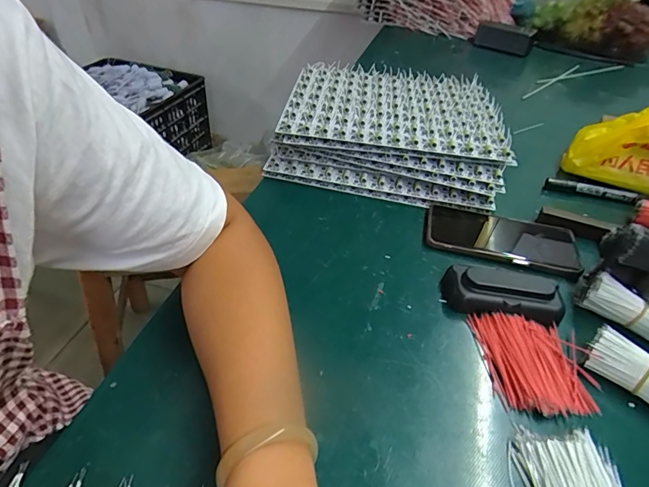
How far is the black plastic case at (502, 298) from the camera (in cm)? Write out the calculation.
Edges: (439, 283), (564, 304)
Actual span ≈ 12.1 cm
Apparent span = √((564 − 439)² + (304 − 283)²) = 127 px
Focal length ≈ 420 px
Distance from the camera = focal length × actual span / apparent span = 420 × 12.1 / 127 = 40.0 cm
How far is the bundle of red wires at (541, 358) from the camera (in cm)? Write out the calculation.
Edges: (467, 317), (599, 413)
Actual span ≈ 13.7 cm
Apparent span = √((599 − 467)² + (413 − 317)²) = 163 px
Distance from the camera = focal length × actual span / apparent span = 420 × 13.7 / 163 = 35.3 cm
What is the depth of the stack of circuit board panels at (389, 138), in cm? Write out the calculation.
Edges: (274, 131), (516, 158)
Actual span ≈ 36.2 cm
Apparent span = √((516 − 274)² + (158 − 131)²) = 244 px
Distance from the camera = focal length × actual span / apparent span = 420 × 36.2 / 244 = 62.3 cm
